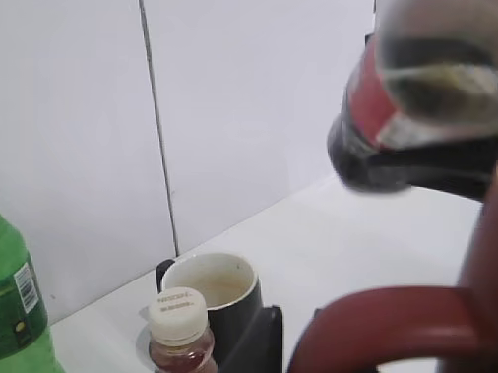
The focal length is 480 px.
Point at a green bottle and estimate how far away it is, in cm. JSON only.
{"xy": [15, 364], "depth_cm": 33.7}
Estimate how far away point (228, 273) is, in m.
0.458
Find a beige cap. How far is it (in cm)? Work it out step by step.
Pixel: (179, 322)
Opposite edges: (178, 287), (178, 345)
Apparent size = 345 - 287 = 58 px
True size ~ 3.5 cm
Distance = focal length * true size / apparent size = 480 * 3.5 / 58 = 29.0 cm
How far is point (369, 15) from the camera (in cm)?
75.3
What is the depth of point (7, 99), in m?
0.400
